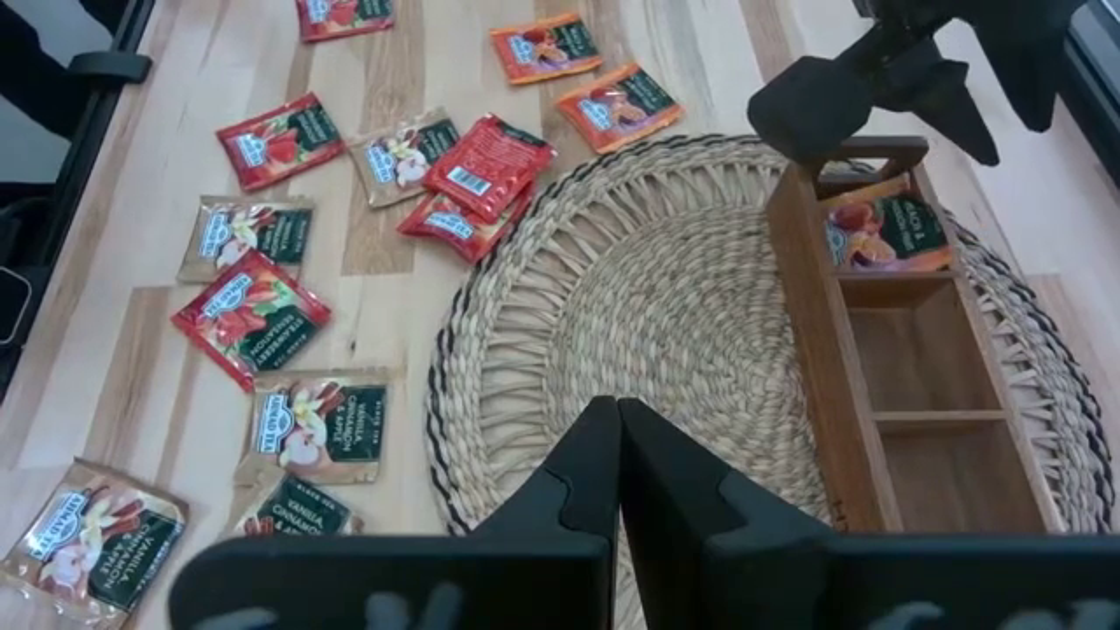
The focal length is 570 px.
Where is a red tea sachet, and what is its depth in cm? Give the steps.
Position in the image: (282, 142)
Edge pixels: (233, 163), (331, 121)
Span in pixels = sqrt((331 - 233)**2 + (163 - 121)**2) = 107 px
Real span ~ 7.3 cm
Distance = focal length * real span / span in pixels = 570 * 7.3 / 107 = 38.9 cm
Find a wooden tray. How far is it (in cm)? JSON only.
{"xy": [923, 447], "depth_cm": 30.1}
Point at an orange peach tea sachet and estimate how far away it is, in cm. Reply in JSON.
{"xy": [620, 107], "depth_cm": 42.4}
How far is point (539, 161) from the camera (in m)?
0.39
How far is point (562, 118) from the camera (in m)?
0.42
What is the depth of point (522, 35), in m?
0.46
